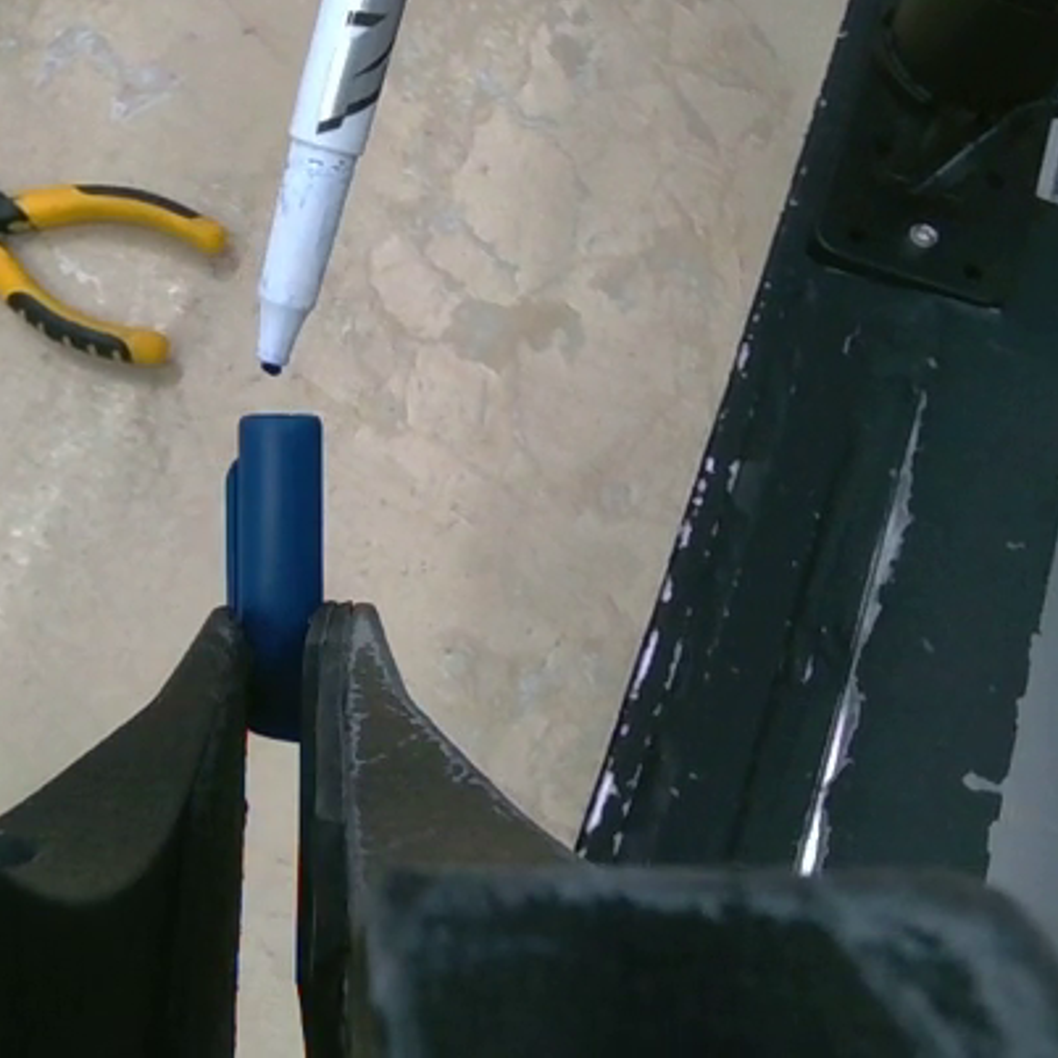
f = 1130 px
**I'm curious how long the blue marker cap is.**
I'd say 4.0 cm.

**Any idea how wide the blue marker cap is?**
Roughly 1.2 cm.

